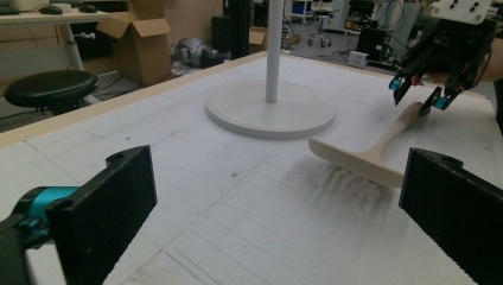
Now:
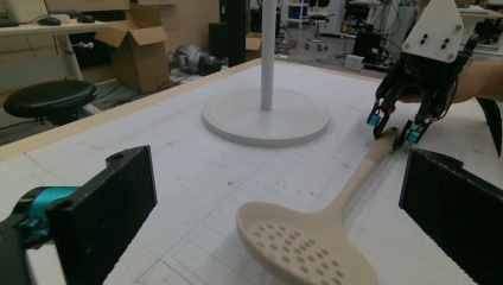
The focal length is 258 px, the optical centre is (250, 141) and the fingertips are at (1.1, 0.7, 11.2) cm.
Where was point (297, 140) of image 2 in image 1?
[302, 133]
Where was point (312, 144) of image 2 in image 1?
[318, 137]
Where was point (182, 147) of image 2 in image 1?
[184, 138]
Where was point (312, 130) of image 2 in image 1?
[318, 122]
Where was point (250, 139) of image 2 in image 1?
[255, 131]
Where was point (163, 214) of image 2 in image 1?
[165, 204]
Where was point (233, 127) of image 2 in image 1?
[237, 118]
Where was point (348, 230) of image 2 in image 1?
[354, 224]
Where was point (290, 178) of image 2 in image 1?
[295, 171]
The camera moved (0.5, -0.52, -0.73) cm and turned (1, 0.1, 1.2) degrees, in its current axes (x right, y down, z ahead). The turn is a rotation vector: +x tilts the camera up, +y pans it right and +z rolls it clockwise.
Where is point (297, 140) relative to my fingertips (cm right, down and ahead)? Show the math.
In image 1: (302, 133)
Lens distortion: small
With the camera's turn undone = (302, 133) rotated by (-1, -0.1, -1.2) degrees = (301, 136)
Disparity in x = 301 − 297 = 4 px, too small to triangulate
Depth ≈ 35.2 cm
Right of the camera = (x − centre x) × depth / focal length = (297 − 250) × 35.2 / 258 = 6.4 cm
Down from the camera = (y − centre y) × depth / focal length = (140 − 141) × 35.2 / 258 = -0.1 cm
Offset = (right, down, depth) − fingertips = (6.4, -0.1, 35.2) − (1.1, 0.7, 11.2) = (5.3, -0.8, 24.0) cm
Between the fingers? no
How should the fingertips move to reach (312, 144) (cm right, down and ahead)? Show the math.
In image 1: (318, 137)
Lens distortion: small
With the camera's turn undone = (318, 137) rotated by (-1, -0.1, -1.2) degrees = (317, 140)
Disparity in x = 317 − 312 = 5 px, too small to triangulate
Depth ≈ 36.0 cm
Right of the camera = (x − centre x) × depth / focal length = (312 − 250) × 36.0 / 258 = 8.7 cm
Down from the camera = (y − centre y) × depth / focal length = (144 − 141) × 36.0 / 258 = 0.4 cm
Offset = (right, down, depth) − fingertips = (8.7, 0.4, 36.0) − (1.1, 0.7, 11.2) = (7.6, -0.3, 24.8) cm
Between the fingers? no
